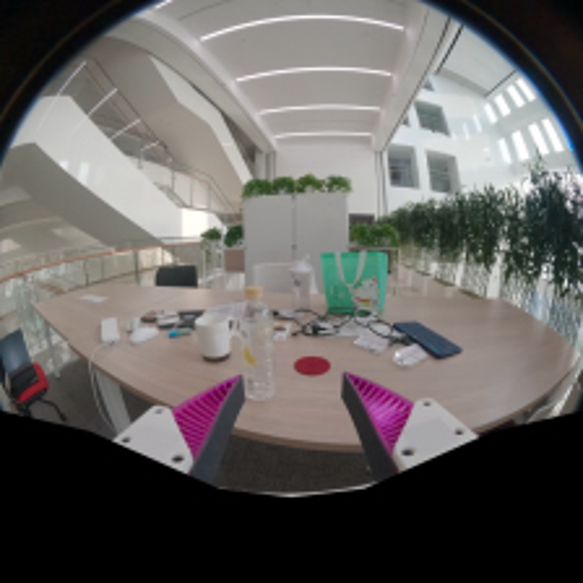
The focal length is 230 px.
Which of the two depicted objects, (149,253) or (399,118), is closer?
(149,253)

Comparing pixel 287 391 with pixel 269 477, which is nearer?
pixel 287 391

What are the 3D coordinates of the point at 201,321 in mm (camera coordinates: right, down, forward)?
(-241, 83, 574)

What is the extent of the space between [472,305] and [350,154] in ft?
29.333

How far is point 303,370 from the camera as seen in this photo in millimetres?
517

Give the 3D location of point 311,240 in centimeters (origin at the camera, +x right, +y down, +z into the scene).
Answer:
(28.1, -71.8, 324.2)

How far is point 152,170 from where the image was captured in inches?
178.96

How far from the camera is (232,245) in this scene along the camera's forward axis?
148.40 inches

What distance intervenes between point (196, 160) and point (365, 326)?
25.649ft

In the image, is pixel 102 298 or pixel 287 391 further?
pixel 102 298

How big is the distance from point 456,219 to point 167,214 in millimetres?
5666

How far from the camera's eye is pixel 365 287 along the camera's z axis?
861mm

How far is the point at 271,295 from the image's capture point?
125.8 centimetres

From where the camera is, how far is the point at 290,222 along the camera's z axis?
10.689 ft

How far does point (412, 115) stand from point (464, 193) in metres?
5.604

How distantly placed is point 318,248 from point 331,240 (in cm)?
22.1

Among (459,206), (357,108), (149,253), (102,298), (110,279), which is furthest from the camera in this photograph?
(357,108)

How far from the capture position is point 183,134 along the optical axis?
5.071 metres

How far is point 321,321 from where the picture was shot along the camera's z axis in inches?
31.89

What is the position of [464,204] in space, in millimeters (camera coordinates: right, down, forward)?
(2489, -1238, 2365)

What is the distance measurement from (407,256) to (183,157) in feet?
24.364

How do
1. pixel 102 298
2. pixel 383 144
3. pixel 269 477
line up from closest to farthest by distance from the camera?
pixel 269 477 → pixel 102 298 → pixel 383 144

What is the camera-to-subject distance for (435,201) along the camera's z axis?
3297mm
